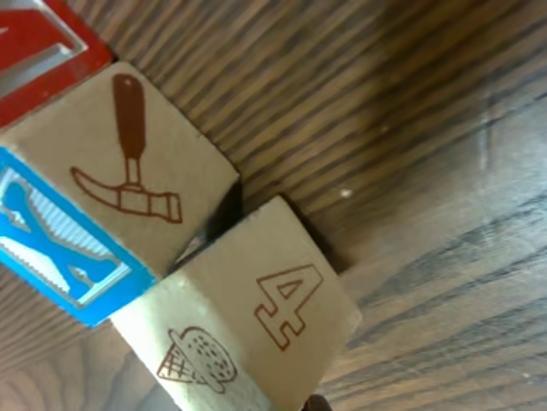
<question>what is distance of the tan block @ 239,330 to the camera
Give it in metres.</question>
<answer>Estimated at 0.080 m.</answer>
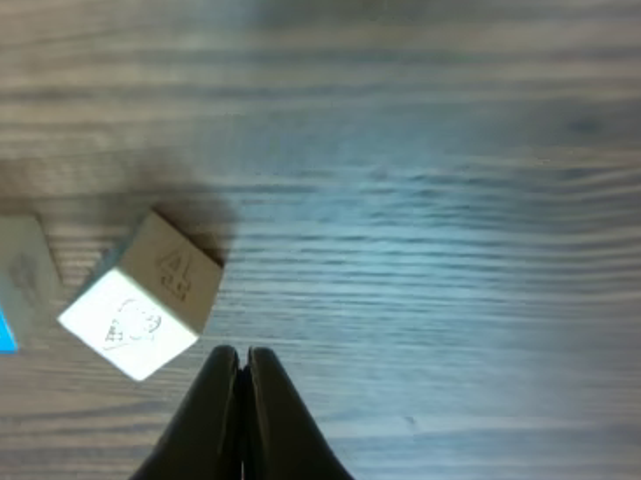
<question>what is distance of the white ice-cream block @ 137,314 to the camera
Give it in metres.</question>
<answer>Estimated at 0.150 m.</answer>
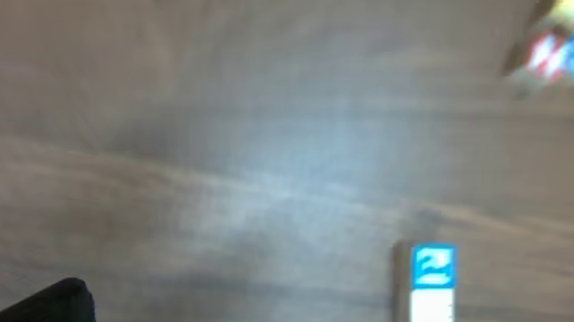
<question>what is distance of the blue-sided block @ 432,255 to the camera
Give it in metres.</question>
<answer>Estimated at 0.337 m.</answer>
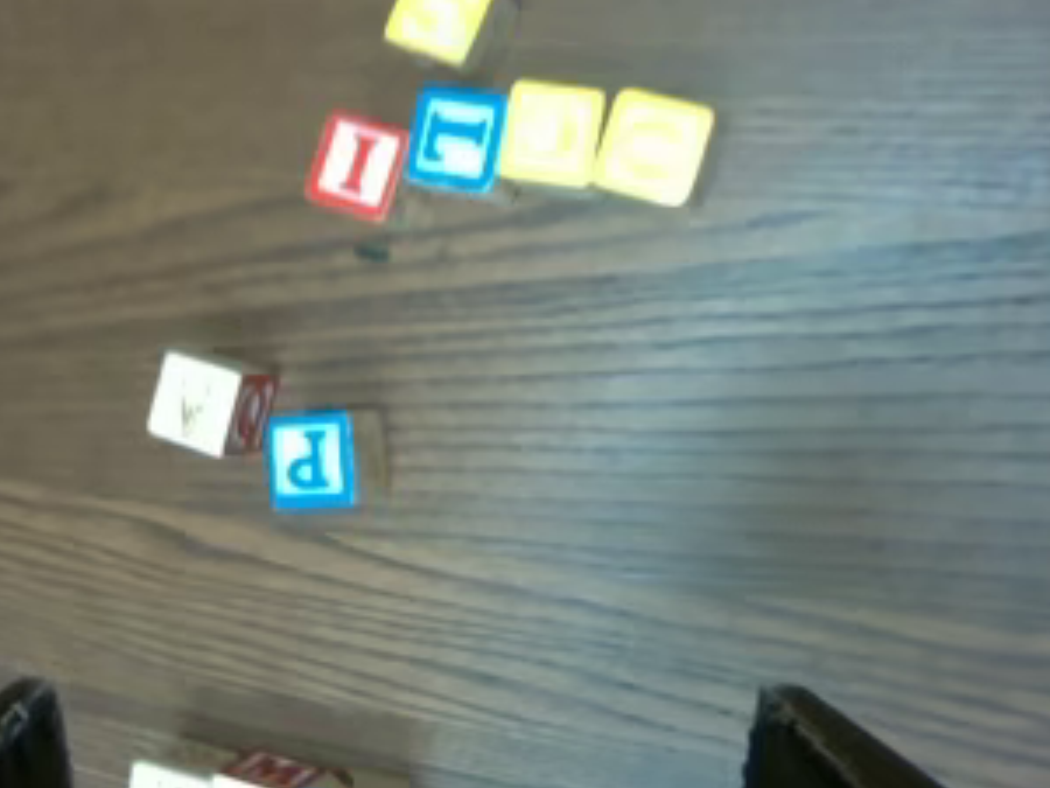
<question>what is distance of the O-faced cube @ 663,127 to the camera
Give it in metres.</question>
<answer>Estimated at 0.337 m.</answer>
